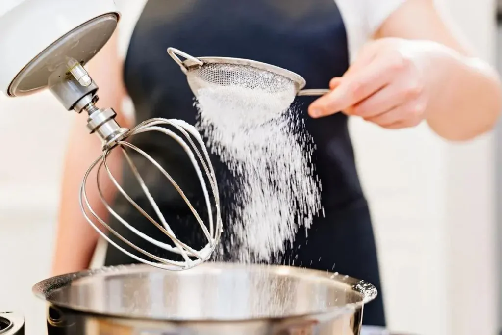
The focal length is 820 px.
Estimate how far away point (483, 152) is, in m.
0.878
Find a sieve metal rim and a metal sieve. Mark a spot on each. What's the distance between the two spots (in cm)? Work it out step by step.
Sieve metal rim: pixel (222, 60), depth: about 58.6 cm
Metal sieve: pixel (239, 75), depth: about 60.0 cm
Difference in the image plane: about 1.5 cm
Depth difference = 60.0 - 58.6 = 1.4 cm
Total distance = sqrt(difference in the image plane^2 + depth difference^2) = sqrt(1.5^2 + 1.4^2) = 2.1 cm
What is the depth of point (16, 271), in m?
0.647
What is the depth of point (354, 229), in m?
0.738
